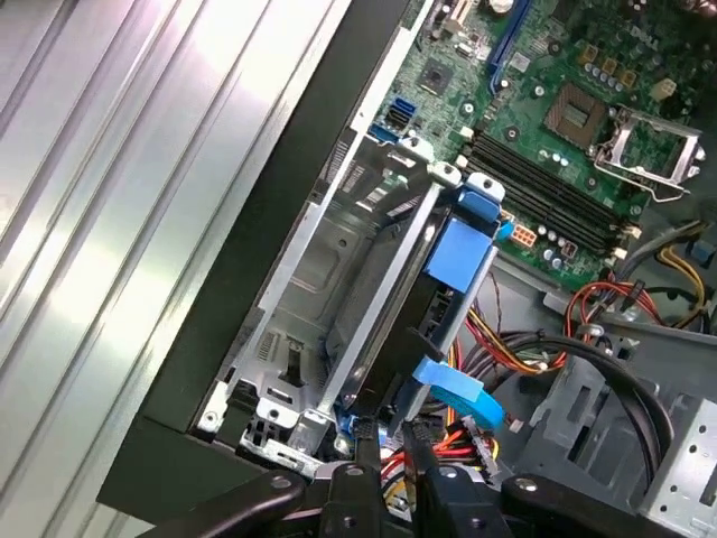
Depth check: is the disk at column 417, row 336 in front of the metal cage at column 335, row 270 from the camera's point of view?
Yes.
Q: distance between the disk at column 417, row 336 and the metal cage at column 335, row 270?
Straight-line distance, the disk at column 417, row 336 to the metal cage at column 335, row 270: 157 mm.
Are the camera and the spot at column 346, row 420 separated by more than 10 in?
No.
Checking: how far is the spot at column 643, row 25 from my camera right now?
The spot at column 643, row 25 sits 351 mm from the camera.
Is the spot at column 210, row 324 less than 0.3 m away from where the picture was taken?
Yes.
